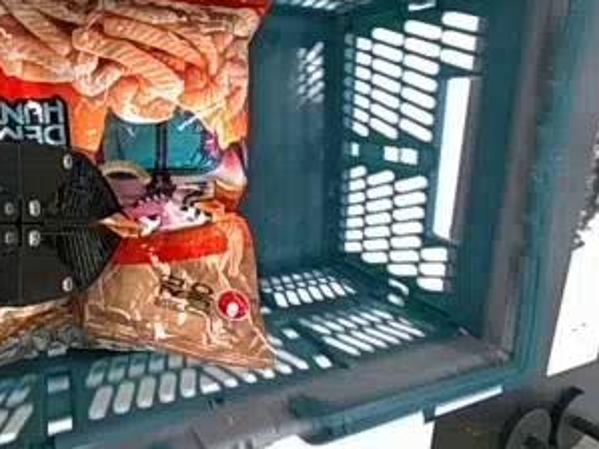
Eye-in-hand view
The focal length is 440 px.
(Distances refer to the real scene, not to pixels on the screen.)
Operator: Please estimate how far the spot at pixel x=447, y=431 lies from the spot at pixel x=571, y=345.
Robot: approx. 0.82 meters
Operator: How far is the spot at pixel x=571, y=345 from where the picture was taken?
Robot: approx. 2.20 meters
Operator: What's the spatial distance between the spot at pixel x=561, y=405 and the spot at pixel x=523, y=415?
Robot: approx. 0.33 meters
Operator: From this vantage point, how far off is the spot at pixel x=581, y=273?
Robot: approx. 2.10 meters
